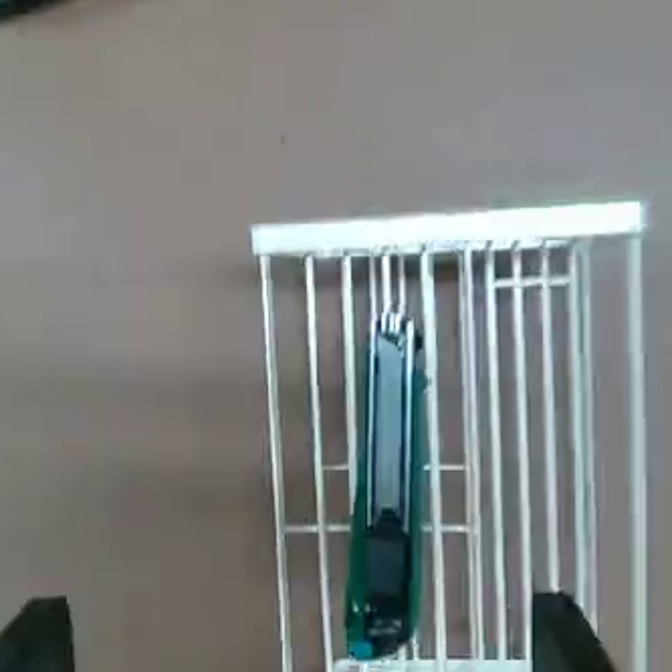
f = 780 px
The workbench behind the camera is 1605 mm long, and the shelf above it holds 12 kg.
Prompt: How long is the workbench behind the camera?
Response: The workbench is 1605 mm long.

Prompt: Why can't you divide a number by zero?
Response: Because no number multiplied by zero gives back a non-zero number, and for zero itself any number would work, so there's no single answer.

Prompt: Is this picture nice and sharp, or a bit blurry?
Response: It's a bit soft and blurry, with little fine detail.

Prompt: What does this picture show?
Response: It shows a green and black utility knife resting on a white wire rack, with dark gripper fingers at the bottom edge.

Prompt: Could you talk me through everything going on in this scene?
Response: A white wire rack sits on a plain brownish-grey surface, with a green and black utility knife lying lengthwise along its bars. Two dark gripper tips poke in at the bottom of the view. Part of another dark object shows at the top left corner.

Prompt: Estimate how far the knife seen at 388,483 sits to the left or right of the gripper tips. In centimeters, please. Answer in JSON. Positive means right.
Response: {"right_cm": 2.6}

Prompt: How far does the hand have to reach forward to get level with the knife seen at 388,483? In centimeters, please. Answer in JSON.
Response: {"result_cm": 22.7}

